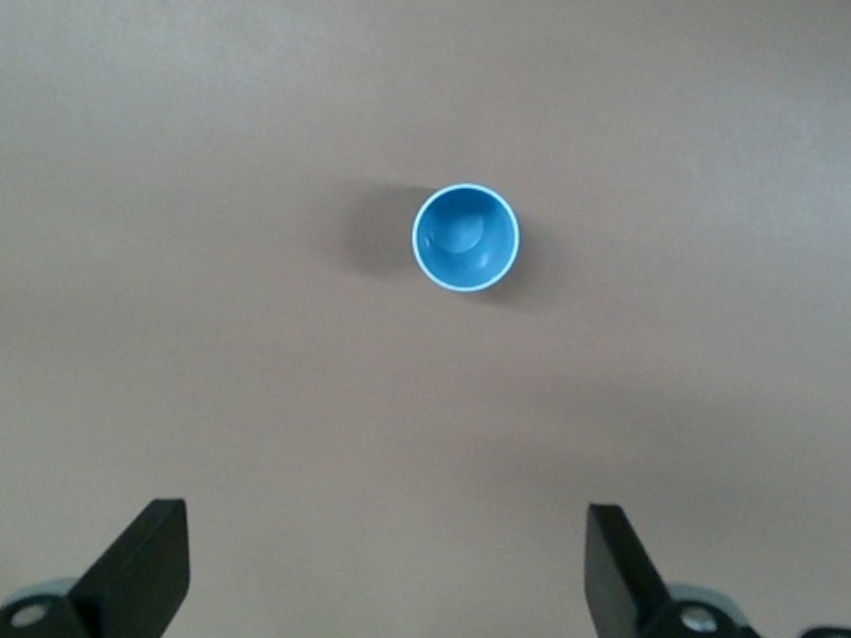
> Is the light-blue cup left or right of the gripper, and by how much? Don't use digits.
four centimetres right
> In the picture from the camera on the wrist, what's the up/down difference between the light-blue cup and the gripper's direction line? Don't use digits.
five centimetres up
> Along the approach direction, how far is the light-blue cup past the fingertips? Don't use digits.
forty-four centimetres
